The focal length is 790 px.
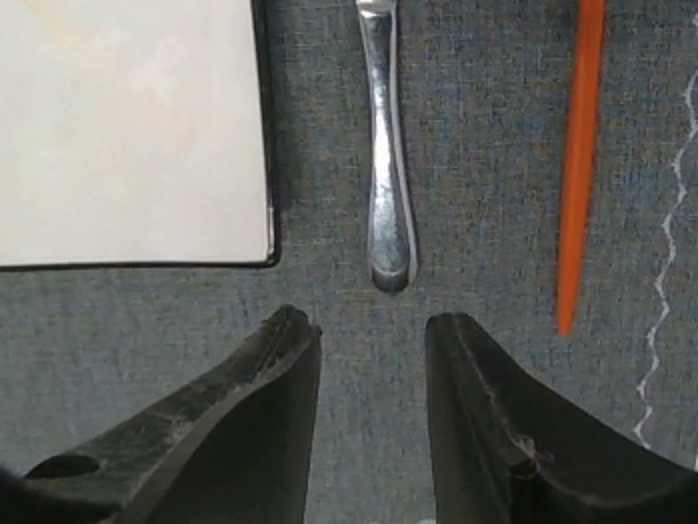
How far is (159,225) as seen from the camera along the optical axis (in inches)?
9.57

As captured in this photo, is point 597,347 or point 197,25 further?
point 597,347

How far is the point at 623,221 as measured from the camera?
0.843 feet

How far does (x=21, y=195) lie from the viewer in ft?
0.808

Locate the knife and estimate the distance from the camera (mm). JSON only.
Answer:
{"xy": [375, 17], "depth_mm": 230}

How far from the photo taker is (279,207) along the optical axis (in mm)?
237

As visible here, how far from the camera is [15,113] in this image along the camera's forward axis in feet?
0.776

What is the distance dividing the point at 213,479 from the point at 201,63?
174mm

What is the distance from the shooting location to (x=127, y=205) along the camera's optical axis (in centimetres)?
24.3

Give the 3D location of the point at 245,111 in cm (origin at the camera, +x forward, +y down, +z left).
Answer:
(22.9, -4.4, 3.0)

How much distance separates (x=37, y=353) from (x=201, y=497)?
243mm

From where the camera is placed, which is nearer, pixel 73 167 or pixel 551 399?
pixel 551 399

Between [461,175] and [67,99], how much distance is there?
0.122 m

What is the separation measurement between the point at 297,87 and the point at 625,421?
0.175 meters

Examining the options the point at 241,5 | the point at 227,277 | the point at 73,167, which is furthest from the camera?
the point at 227,277

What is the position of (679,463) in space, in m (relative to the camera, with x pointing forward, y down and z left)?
(0.302, 0.078, -0.129)

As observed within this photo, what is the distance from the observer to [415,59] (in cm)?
23.6

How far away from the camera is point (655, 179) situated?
0.817ft
